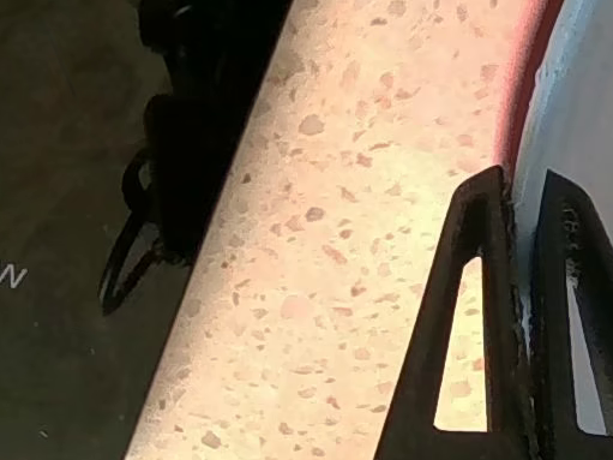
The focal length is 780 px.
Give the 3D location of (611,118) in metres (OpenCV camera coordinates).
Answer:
(0.060, -0.022, 0.145)

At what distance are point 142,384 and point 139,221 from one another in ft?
0.114

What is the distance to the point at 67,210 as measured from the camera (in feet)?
0.501

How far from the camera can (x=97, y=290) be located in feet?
0.519

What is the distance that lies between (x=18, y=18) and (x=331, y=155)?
0.059 meters

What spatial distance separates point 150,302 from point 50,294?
18 millimetres

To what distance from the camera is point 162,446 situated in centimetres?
17.1

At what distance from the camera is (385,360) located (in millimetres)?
168

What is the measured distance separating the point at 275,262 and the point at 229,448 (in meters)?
0.043

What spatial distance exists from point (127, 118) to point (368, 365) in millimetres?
70

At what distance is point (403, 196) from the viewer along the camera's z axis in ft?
0.513

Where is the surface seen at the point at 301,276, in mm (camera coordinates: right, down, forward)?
(0, 10, 160)

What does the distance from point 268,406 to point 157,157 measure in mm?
57

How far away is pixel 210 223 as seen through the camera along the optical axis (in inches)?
6.17

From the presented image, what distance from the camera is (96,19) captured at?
142mm

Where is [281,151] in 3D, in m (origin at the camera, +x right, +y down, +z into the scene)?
(-0.004, -0.015, 0.153)

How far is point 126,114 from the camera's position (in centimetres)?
14.8

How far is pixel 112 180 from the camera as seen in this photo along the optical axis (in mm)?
152
